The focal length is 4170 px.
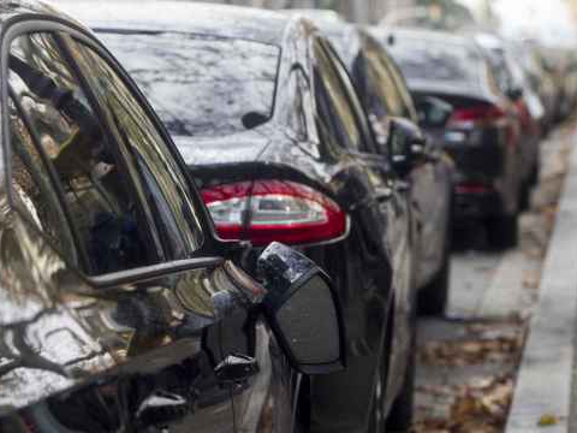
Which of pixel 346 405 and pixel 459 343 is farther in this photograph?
pixel 459 343

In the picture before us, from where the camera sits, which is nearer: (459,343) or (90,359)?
(90,359)

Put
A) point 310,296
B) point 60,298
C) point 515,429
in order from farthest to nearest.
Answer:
point 515,429
point 310,296
point 60,298

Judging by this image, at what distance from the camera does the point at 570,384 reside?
1793cm

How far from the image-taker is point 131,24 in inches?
593

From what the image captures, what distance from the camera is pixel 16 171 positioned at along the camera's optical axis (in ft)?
19.6

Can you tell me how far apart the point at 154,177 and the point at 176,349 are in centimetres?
123

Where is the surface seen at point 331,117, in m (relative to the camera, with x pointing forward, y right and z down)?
(14.98, 0.15, -0.36)

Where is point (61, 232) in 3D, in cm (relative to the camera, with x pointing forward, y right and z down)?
(619, -34, 2)

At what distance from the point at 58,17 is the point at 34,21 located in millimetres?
451

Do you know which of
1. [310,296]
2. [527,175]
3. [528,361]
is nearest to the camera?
[310,296]

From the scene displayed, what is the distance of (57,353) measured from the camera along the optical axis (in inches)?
218

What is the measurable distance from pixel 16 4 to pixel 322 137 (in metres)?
7.39

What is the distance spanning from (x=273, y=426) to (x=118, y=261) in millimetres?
1366

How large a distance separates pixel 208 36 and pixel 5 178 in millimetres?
9238

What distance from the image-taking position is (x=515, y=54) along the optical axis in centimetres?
6604

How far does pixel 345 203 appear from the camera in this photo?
13.4m

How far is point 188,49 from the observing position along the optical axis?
14.7 m

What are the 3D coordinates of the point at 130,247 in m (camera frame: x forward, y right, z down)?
(7.02, -0.27, 0.05)

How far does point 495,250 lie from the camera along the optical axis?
31065mm

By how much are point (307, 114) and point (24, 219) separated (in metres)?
8.38

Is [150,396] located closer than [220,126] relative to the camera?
Yes

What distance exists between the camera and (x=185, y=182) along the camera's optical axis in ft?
27.5
